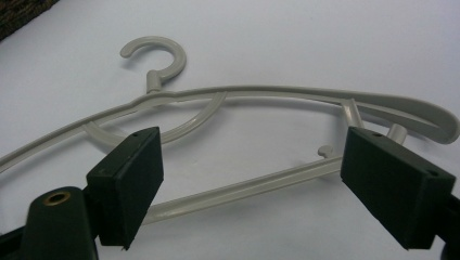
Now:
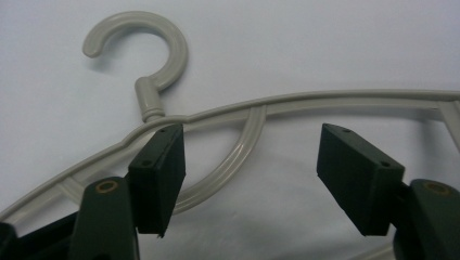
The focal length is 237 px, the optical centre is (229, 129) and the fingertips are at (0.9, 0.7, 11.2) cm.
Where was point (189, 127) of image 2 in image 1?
[174, 100]
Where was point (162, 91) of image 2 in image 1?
[164, 83]
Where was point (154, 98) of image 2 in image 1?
[157, 82]
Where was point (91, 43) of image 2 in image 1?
[126, 49]
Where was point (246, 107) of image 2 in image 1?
[214, 91]
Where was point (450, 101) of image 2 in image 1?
[349, 98]
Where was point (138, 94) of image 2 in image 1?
[147, 79]
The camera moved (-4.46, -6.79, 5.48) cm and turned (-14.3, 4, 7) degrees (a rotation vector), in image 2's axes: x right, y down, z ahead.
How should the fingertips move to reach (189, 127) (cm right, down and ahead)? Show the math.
In image 1: (174, 100)
Lens distortion: small
With the camera's turn undone = (174, 100) rotated by (14.3, -4, -7) degrees = (145, 44)
Disparity in y = 44 - 127 = -83 px
Pixels from centre = 44 - 129 = -85 px
Depth = (focal length · move down - pixels from centre · move ahead) / disparity = (237 · (-6.79) - (-85) · 5.48) / (-83) = (-1609.23 - (-465.8)) / (-83) = -1143.43 / (-83) = 13.8 cm
Right of the camera = (x - centre x) · depth / focal length = (189 - 229) · 13.8 / 237 = -2.3 cm
Down from the camera = (y - centre y) · depth / focal length = (127 - 129) · 13.8 / 237 = -0.1 cm
Offset = (right, down, depth) - fingertips = (-2.3, -0.1, 13.8) - (0.9, 0.7, 11.2) = (-3.2, -0.8, 2.6) cm
Would the fingertips close on that exact spot? no
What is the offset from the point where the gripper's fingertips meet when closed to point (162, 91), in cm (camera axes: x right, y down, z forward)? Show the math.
In image 1: (164, 83)
Lens distortion: small
With the camera's turn undone = (164, 83) rotated by (14.3, -4, -7) degrees = (130, 26)
Disparity in y = 26 - 91 = -65 px
Pixels from centre = 26 - 129 = -103 px
Depth = (focal length · move down - pixels from centre · move ahead) / disparity = (237 · (-6.79) - (-103) · 5.48) / (-65) = (-1609.23 - (-564.44)) / (-65) = -1044.79 / (-65) = 16.1 cm
Right of the camera = (x - centre x) · depth / focal length = (162 - 229) · 16.1 / 237 = -4.6 cm
Down from the camera = (y - centre y) · depth / focal length = (91 - 129) · 16.1 / 237 = -2.6 cm
Offset = (right, down, depth) - fingertips = (-4.6, -2.6, 16.1) - (0.9, 0.7, 11.2) = (-5.5, -3.3, 4.9) cm
Would the fingertips close on that exact spot? no
